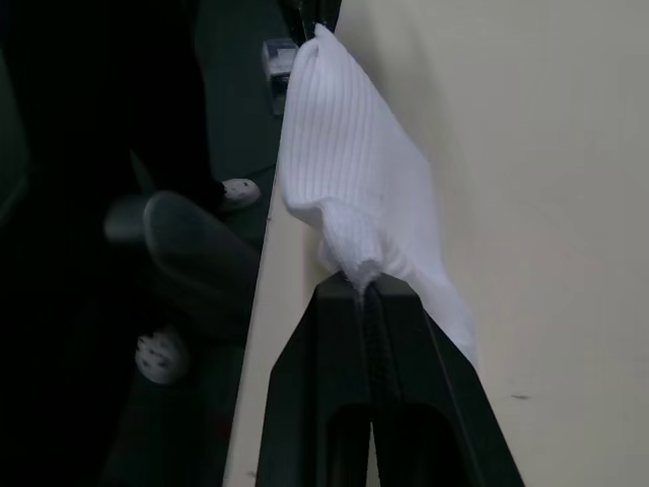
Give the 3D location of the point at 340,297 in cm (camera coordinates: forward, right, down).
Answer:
(7.6, 0.3, 1.1)

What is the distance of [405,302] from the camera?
0.074 m

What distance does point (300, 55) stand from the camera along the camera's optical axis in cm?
12.4

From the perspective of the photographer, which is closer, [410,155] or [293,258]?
[410,155]

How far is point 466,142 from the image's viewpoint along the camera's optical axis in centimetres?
22.0

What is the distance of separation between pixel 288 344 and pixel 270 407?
12mm

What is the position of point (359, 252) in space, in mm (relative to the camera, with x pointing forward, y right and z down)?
(87, 8, 2)

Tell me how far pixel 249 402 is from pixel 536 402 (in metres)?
0.101

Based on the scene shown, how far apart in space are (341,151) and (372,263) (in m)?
0.041

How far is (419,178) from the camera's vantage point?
0.142 meters

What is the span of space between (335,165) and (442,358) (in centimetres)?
6.2

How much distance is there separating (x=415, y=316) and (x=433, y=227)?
0.232 ft

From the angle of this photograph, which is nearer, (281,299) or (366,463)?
(366,463)

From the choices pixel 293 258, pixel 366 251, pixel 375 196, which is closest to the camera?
pixel 366 251

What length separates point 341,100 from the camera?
0.385 ft

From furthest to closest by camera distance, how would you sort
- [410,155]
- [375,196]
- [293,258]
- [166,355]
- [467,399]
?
[166,355] → [293,258] → [410,155] → [375,196] → [467,399]

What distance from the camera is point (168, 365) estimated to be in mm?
849

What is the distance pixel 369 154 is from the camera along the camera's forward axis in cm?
11.6

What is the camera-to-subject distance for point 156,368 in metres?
0.844

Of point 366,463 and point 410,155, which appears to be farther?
point 410,155

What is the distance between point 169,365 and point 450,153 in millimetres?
812

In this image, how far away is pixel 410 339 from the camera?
0.218 ft

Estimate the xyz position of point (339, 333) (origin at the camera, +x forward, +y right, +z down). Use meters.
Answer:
(0.068, 0.003, 0.016)
